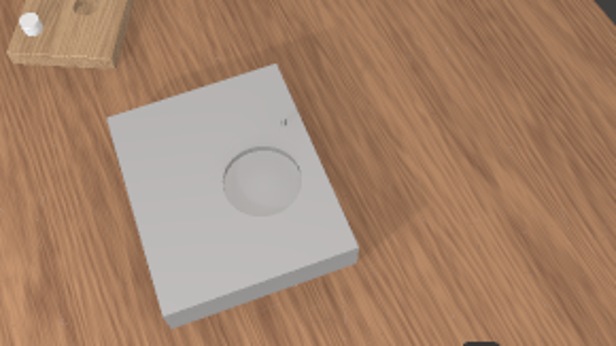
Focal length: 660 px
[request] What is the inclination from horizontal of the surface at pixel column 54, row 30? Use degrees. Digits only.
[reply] 1
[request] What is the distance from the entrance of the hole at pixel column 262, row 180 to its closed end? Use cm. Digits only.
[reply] 0.6
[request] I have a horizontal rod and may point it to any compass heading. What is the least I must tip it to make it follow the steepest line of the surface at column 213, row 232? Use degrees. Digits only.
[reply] 0
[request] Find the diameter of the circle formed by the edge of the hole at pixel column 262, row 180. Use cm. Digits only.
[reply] 5.5
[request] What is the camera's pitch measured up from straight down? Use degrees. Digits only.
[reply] 29
